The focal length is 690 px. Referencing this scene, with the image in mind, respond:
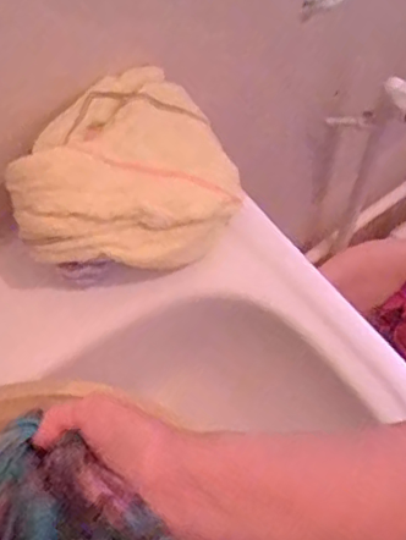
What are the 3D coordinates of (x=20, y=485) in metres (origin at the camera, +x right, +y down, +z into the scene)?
(-0.095, 0.113, 0.365)

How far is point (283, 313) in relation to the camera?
0.571 m

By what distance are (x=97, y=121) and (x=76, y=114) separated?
0.024 meters

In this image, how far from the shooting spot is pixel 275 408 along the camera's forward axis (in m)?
0.659

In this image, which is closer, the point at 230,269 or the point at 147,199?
the point at 147,199

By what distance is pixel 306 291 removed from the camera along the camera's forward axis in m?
0.576

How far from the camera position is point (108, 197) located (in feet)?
1.651

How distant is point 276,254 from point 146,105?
0.532 feet

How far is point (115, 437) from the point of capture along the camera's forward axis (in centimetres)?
35.7

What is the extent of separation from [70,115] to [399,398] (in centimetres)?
33.3

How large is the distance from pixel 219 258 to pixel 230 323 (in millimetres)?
64

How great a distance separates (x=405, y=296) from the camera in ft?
3.409

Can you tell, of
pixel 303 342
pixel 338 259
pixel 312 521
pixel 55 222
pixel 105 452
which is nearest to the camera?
pixel 312 521

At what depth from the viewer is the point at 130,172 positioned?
0.520m

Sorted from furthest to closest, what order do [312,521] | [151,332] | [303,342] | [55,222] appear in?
[151,332] > [303,342] > [55,222] > [312,521]

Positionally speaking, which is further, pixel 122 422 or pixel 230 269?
pixel 230 269

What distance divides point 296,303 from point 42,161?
231 mm

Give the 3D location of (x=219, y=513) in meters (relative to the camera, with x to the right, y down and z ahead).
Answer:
(0.008, 0.117, 0.329)

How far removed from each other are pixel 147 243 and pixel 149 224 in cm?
1.6

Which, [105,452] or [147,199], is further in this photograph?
[147,199]

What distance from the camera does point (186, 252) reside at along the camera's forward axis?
21.82 inches

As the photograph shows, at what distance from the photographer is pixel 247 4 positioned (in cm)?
89.4

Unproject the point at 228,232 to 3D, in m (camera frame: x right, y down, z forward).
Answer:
(0.022, -0.031, 0.593)
